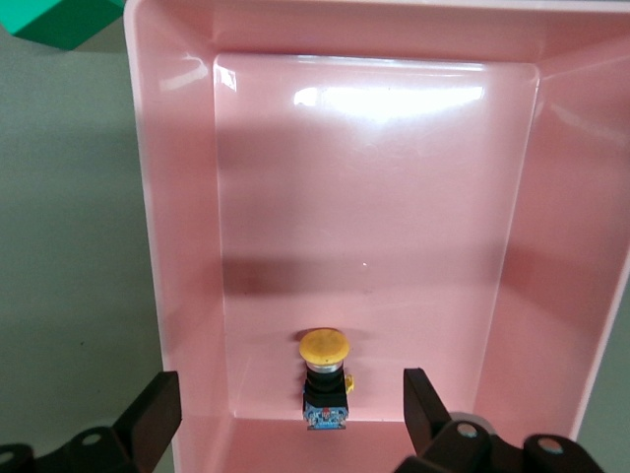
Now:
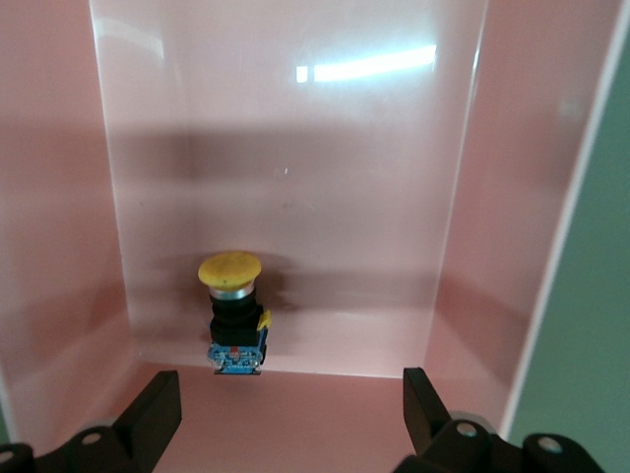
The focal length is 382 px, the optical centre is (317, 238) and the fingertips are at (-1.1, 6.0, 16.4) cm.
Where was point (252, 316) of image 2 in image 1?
[341, 383]
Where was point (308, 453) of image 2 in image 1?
out of view
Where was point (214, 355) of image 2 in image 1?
[308, 415]
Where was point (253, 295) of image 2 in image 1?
[342, 367]
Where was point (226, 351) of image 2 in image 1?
[319, 411]
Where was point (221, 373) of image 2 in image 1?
[314, 429]
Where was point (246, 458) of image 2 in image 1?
out of view
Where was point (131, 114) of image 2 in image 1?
[243, 247]
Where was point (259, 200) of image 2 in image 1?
[344, 289]
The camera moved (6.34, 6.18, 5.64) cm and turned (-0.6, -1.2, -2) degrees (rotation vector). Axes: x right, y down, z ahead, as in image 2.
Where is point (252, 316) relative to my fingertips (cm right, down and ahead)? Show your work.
Match in image 1: (341, 383)
Lens distortion: small
Corrected for the turn = (341, 383) rotated by (0.6, 1.2, 2) degrees = (344, 380)
Parallax in x = 344 - 252 = 92 px
Pixels from centre = 344 - 317 = 27 px
Depth = (focal length · move right - pixels from centre · move ahead) / parallax = (382 · 6.34 - 27 · 5.64) / 92 = (2421.88 - 152.28) / 92 = 2269.6 / 92 = 24.7 cm
Right of the camera = (x - centre x) · depth / focal length = (252 - 317) · 24.7 / 382 = -4.2 cm
Down from the camera = (y - centre y) · depth / focal length = (316 - 238) · 24.7 / 382 = 5.0 cm
Offset = (right, down, depth) - fingertips = (-4.2, 5.0, 24.7) - (-1.1, 6.0, 16.4) = (-3.1, -1.0, 8.3) cm
If I closed now, would that point be between the fingertips? no
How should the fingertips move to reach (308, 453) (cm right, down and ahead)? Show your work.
Match in image 1: out of view, so can't triangulate
Depth by eye ≈ 22.9 cm
Right of the camera = (x - centre x) · depth / focal length = (308 - 317) · 22.9 / 382 = -0.5 cm
Down from the camera = (y - centre y) · depth / focal length = (453 - 238) · 22.9 / 382 = 12.9 cm
Offset = (right, down, depth) - fingertips = (-0.5, 12.9, 22.9) - (-1.1, 6.0, 16.4) = (0.6, 6.9, 6.5) cm
If I closed now, would that point be between the fingertips? no
